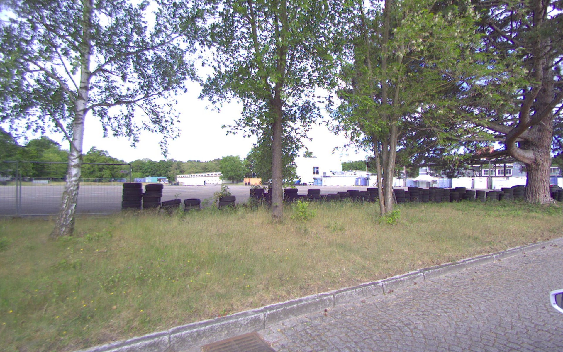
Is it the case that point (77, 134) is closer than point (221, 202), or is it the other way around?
point (77, 134)

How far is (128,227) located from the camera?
6.39 metres

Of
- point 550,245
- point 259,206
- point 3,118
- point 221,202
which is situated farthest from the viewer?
point 221,202

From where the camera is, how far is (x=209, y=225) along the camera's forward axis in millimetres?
7230

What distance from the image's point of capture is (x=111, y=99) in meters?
8.33

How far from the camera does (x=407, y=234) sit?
21.3ft

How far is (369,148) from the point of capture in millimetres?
9117

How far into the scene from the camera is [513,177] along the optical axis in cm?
6520

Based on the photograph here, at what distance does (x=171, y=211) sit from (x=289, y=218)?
4.30m

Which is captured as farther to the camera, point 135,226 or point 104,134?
point 104,134

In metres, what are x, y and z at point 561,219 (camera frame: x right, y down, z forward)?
(9.34, 1.34, 9.70)

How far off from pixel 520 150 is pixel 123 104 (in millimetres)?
17757

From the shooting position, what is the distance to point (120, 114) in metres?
7.81

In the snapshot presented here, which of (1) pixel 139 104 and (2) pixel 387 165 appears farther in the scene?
(2) pixel 387 165

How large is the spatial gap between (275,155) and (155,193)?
17.3 feet

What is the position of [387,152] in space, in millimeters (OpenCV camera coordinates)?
(3190, -769, 8872)

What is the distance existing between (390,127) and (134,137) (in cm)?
764

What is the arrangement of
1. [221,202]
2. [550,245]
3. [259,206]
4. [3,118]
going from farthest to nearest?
[221,202] > [259,206] > [550,245] > [3,118]

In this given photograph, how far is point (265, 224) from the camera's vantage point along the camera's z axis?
24.5 feet

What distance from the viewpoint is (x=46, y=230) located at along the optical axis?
641 centimetres

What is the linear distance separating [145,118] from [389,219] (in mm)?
7842

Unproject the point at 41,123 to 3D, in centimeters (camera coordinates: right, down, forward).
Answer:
(-608, -132, 725)

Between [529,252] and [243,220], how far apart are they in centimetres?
693
